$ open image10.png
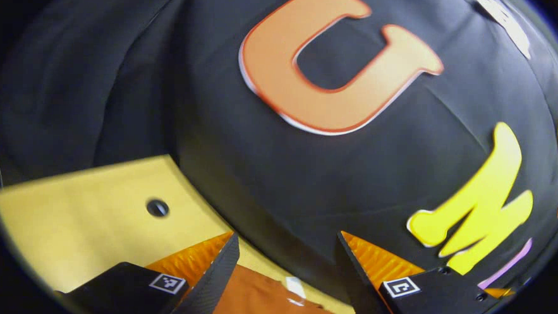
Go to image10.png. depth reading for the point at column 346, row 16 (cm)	27.5
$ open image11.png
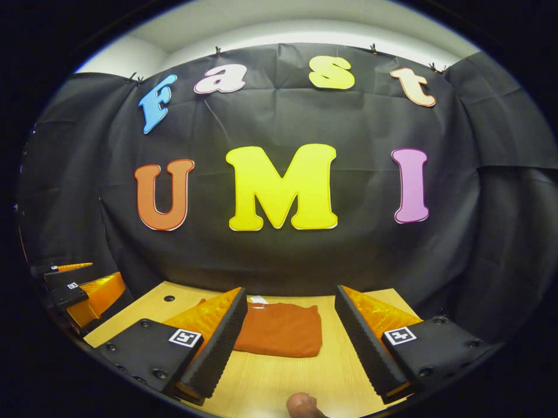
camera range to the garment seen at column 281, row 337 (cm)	43.3
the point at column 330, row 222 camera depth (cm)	60.4
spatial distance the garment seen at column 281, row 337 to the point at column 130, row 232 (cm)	83.2
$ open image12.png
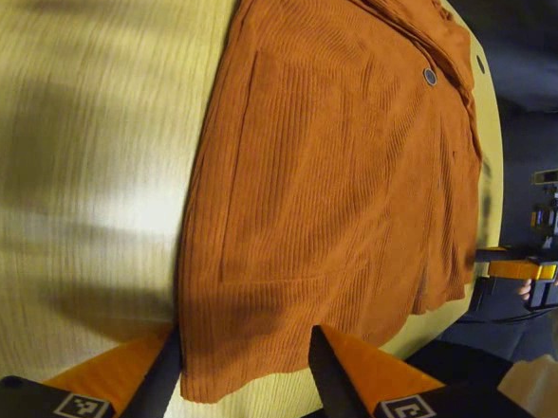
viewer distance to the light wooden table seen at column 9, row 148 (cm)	8.8
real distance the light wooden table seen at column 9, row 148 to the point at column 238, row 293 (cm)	14.3
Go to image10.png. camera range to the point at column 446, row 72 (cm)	24.4
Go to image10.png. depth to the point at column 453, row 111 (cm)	25.2
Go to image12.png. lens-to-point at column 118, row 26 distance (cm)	10.7
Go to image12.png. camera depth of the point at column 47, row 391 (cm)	5.6
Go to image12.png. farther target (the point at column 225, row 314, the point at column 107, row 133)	point at column 225, row 314
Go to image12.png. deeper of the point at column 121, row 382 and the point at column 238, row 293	point at column 238, row 293
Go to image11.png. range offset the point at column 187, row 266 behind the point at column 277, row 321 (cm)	17.9
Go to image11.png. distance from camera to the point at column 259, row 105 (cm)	59.1
